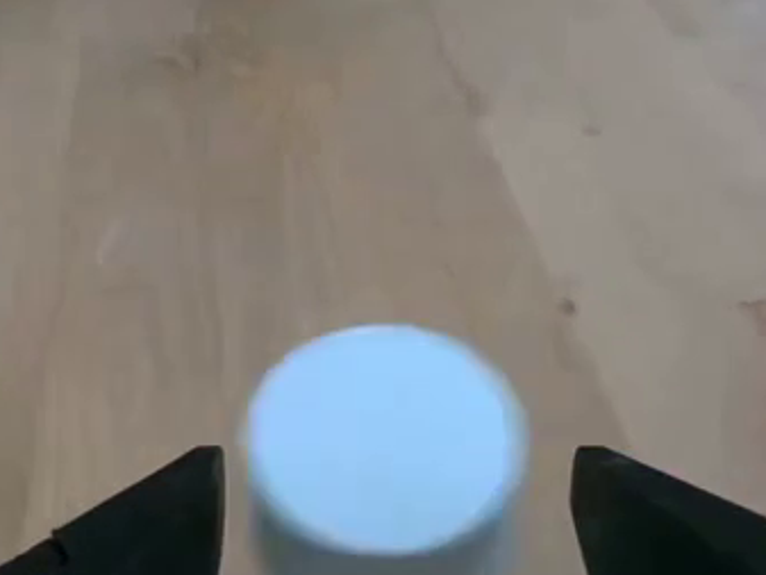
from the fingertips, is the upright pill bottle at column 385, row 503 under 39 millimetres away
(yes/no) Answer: yes
